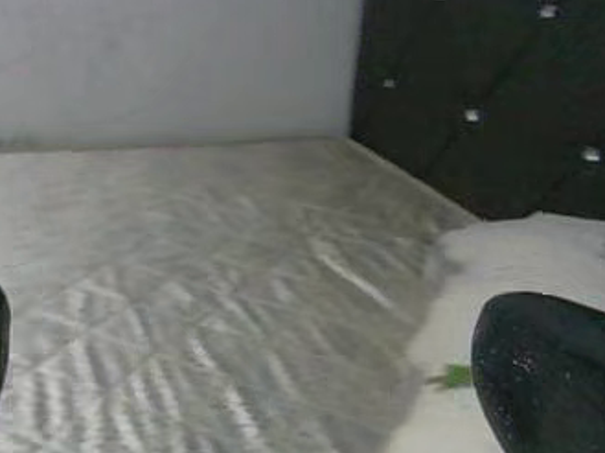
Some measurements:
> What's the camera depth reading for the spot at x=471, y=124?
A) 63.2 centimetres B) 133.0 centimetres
B)
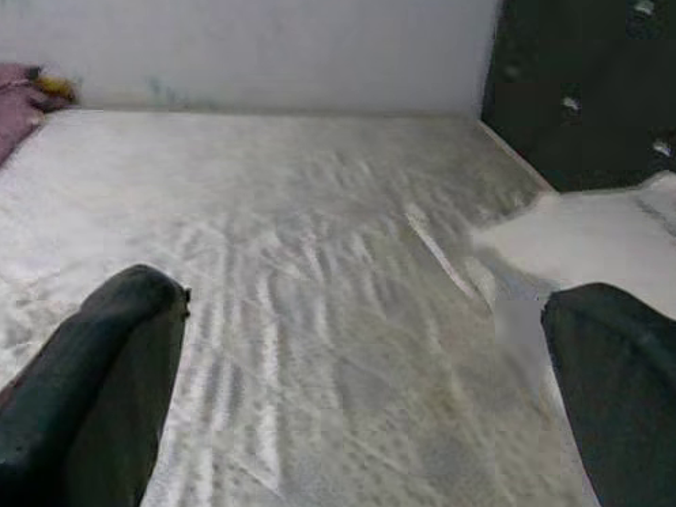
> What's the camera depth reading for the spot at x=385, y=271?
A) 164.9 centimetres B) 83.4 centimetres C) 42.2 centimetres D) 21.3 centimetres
B)
